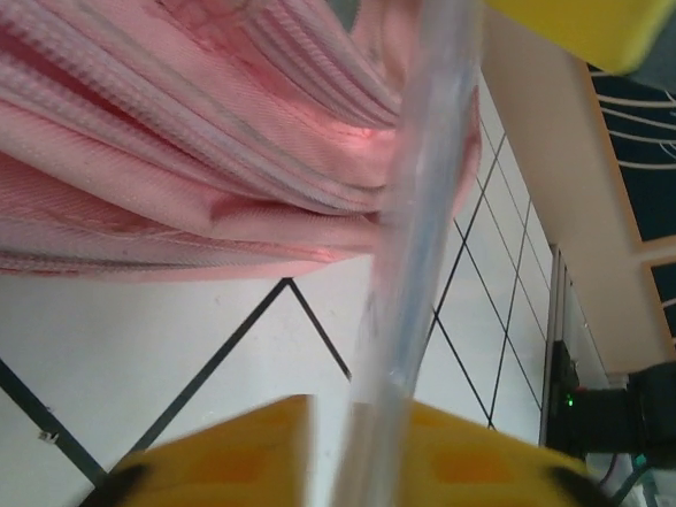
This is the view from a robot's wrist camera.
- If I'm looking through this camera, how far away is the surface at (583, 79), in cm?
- From the viewpoint of this photo, the surface at (583, 79) is 59.1 cm away.
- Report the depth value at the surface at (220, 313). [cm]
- Relative to the camera, the surface at (220, 313) sits at a depth of 16.2 cm.
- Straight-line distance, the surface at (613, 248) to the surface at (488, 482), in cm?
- The distance of the surface at (613, 248) from the surface at (488, 482) is about 74.3 cm.
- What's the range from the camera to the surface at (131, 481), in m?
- From the lens, the surface at (131, 481) is about 0.061 m away.
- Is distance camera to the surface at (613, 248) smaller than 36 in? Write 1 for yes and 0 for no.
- 1
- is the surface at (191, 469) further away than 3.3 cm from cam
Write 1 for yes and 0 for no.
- 1
